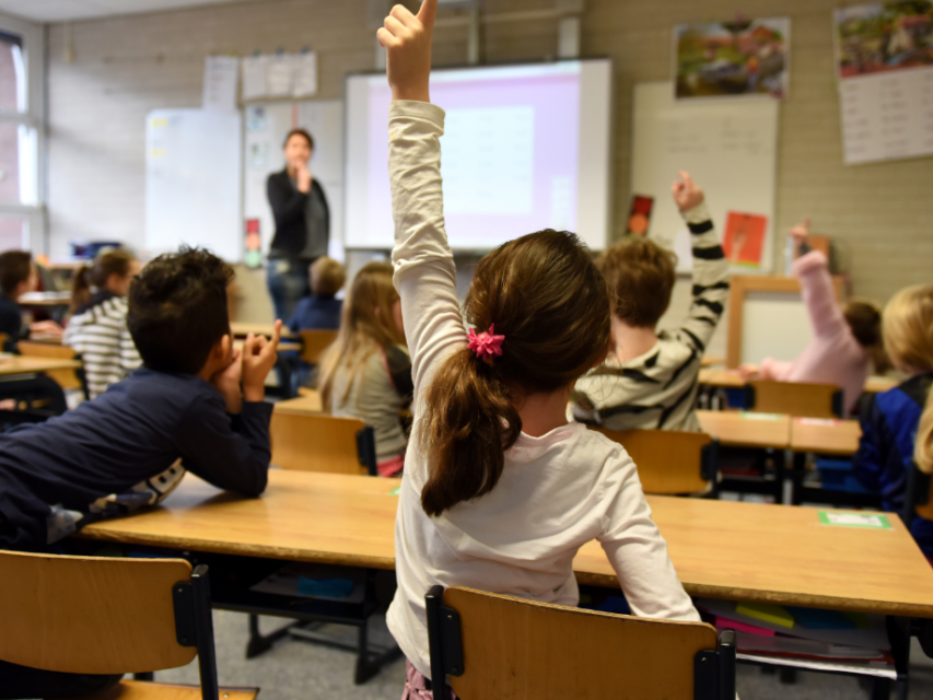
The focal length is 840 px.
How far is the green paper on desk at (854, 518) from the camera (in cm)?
144.2
